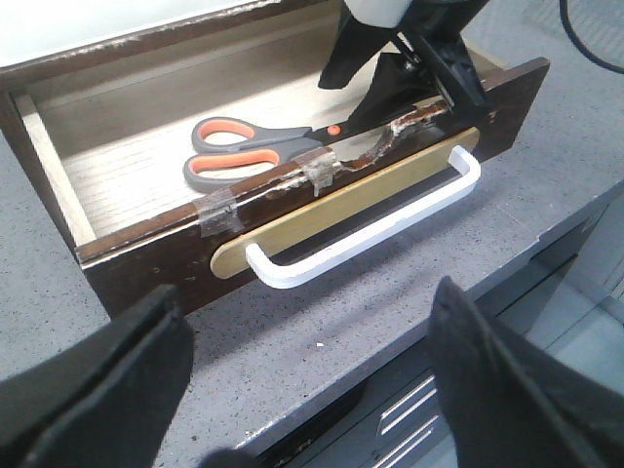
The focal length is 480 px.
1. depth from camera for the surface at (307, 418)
The surface at (307, 418) sits about 37.3 cm away.
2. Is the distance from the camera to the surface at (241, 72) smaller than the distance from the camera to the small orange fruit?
No small orange fruit in view, so I can't say.
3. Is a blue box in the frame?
no
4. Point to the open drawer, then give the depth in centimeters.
(147, 273), 23.5 cm
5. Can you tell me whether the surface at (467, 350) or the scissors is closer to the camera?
The surface at (467, 350) is the nearer one.
